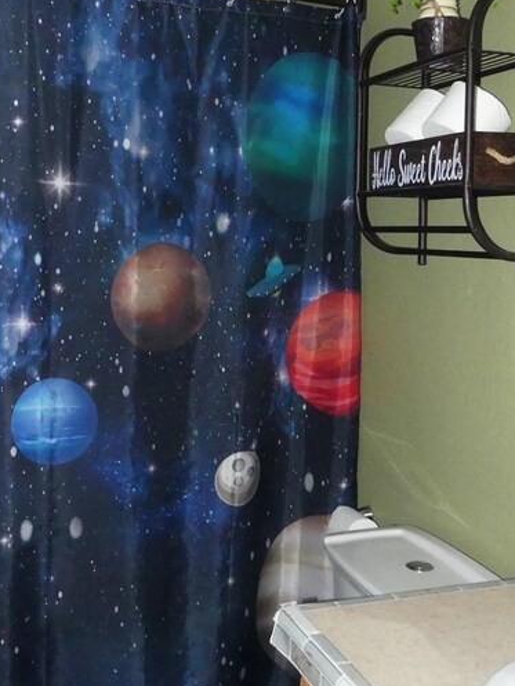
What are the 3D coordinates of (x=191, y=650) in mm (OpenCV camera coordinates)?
(-161, 748, 2167)

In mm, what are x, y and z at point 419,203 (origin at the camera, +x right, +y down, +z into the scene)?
(351, -303, 1856)

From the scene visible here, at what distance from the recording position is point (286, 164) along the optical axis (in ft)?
6.75

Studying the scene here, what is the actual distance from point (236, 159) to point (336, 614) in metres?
1.16

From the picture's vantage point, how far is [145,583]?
2.11 metres

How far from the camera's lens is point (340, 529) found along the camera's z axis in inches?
77.8

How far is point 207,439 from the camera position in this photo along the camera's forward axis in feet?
6.86

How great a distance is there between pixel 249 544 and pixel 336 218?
83 centimetres

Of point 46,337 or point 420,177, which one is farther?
point 46,337

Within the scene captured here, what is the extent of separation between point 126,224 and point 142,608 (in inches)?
36.0

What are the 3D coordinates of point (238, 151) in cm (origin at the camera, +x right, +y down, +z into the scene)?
(-5, -45, 202)

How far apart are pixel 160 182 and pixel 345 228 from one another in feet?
1.56

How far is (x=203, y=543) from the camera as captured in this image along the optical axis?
6.99 ft

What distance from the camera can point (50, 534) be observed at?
203cm

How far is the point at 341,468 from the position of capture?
2.21m

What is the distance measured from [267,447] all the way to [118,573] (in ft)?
1.50

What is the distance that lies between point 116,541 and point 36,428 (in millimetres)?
332

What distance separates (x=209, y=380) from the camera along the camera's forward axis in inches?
81.5

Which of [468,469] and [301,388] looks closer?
[468,469]

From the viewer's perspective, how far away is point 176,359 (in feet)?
6.71

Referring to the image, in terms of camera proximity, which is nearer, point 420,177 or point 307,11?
point 420,177
